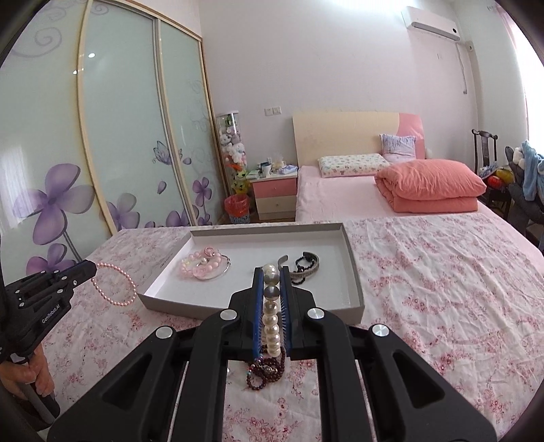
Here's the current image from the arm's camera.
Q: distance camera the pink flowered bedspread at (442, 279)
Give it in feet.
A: about 0.8 ft
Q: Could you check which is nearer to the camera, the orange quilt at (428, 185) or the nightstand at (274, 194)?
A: the orange quilt
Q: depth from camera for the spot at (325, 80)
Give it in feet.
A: about 5.9 ft
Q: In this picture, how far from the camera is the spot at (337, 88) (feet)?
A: about 6.0 ft
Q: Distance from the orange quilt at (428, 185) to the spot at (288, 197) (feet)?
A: about 4.5 ft
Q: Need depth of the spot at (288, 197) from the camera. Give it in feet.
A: about 6.8 ft
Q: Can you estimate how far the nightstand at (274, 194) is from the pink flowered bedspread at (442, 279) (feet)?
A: about 6.2 ft
